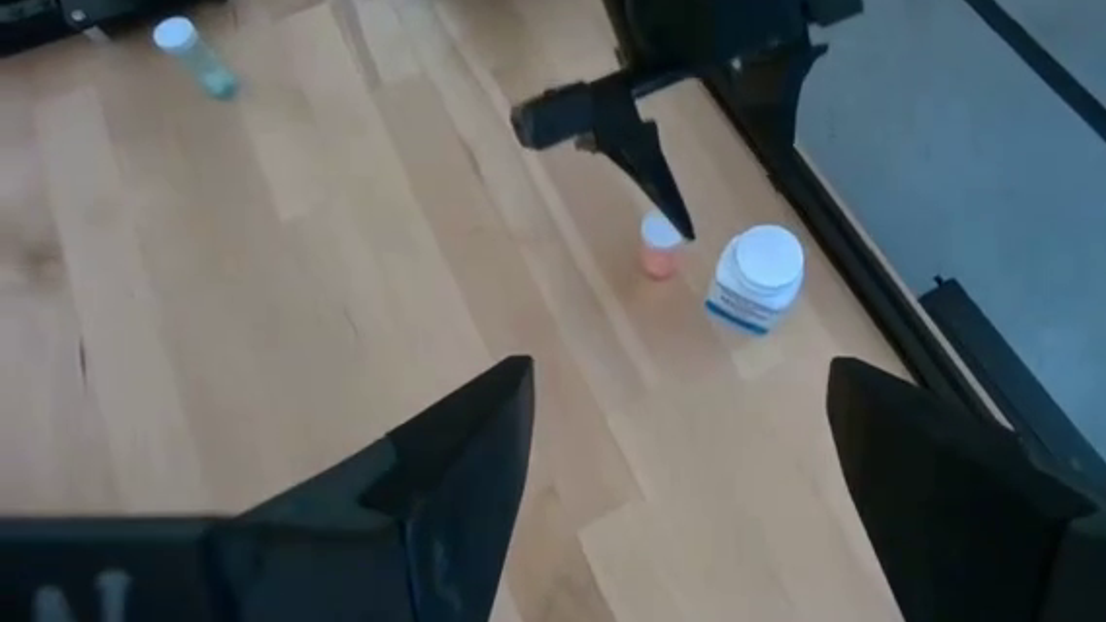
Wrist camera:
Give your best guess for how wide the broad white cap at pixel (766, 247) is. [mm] Around 39 millimetres
